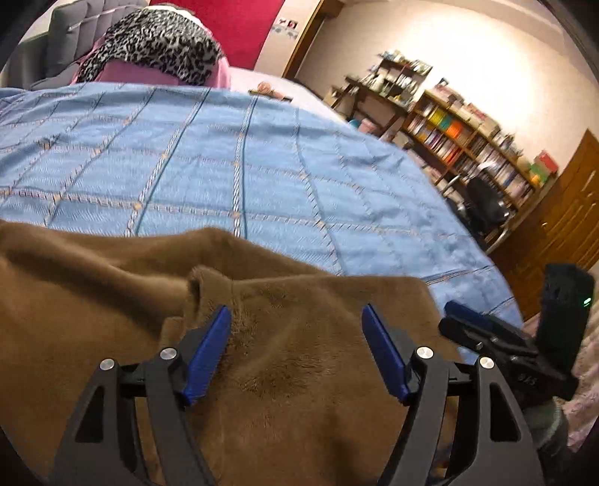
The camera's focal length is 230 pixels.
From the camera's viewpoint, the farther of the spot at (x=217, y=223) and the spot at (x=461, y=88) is the spot at (x=461, y=88).
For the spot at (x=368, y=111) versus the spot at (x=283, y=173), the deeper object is the spot at (x=368, y=111).
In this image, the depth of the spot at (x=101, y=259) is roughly 0.149 metres.
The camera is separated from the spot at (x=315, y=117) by 0.640 metres.
